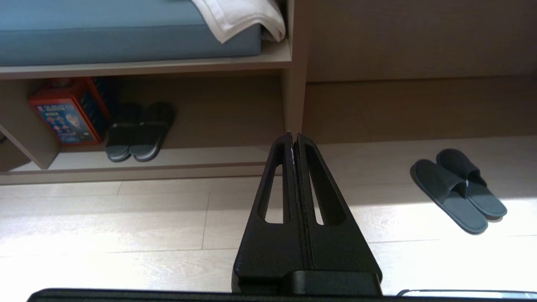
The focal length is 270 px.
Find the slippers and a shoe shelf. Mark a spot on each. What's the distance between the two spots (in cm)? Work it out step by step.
Slippers: pixel (458, 189), depth ~ 85.8 cm
Shoe shelf: pixel (138, 161), depth ~ 89.5 cm
Offset across the image ~ 103.1 cm
Depth offset = 89.5 - 85.8 = 3.7 cm
Distance = sqrt(offset across the image**2 + depth offset**2) = sqrt(103.1**2 + 3.7**2) = 103.2 cm
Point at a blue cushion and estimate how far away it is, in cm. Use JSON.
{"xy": [105, 40], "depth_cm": 59.8}
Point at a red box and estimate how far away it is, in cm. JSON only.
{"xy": [67, 109], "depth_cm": 83.8}
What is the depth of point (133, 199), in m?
0.89
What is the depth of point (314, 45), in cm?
114.1
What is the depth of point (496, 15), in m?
1.08
